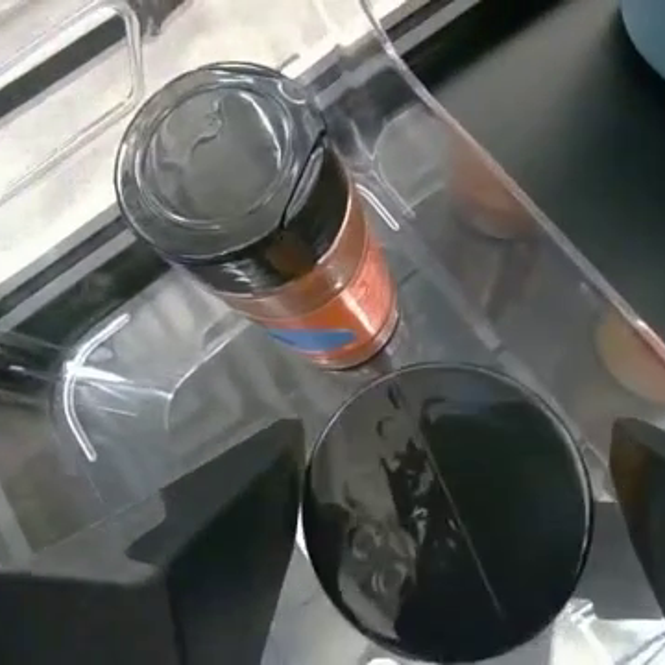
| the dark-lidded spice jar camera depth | 0.093 meters |
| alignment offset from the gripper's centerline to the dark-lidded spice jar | left 0.004 meters / down 0.001 meters |
